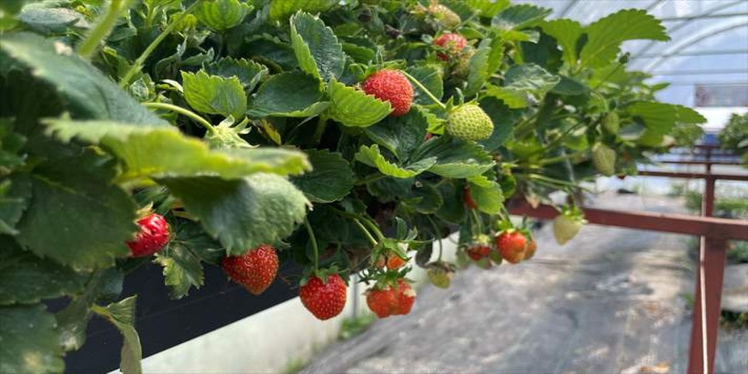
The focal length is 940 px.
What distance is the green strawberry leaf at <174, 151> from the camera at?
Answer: The camera is 34.2 centimeters from the green strawberry leaf at <174, 151>.
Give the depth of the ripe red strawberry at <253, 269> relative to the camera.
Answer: About 54.1 centimeters from the camera.
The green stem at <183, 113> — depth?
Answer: Close to 45.6 centimeters.
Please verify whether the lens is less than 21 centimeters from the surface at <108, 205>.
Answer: no
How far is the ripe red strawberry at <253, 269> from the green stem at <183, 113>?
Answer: 12.1 centimeters or so.
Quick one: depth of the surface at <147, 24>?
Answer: I'd estimate 54.5 centimeters.
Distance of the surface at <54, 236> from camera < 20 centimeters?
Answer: no
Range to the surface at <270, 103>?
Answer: About 53.2 centimeters.
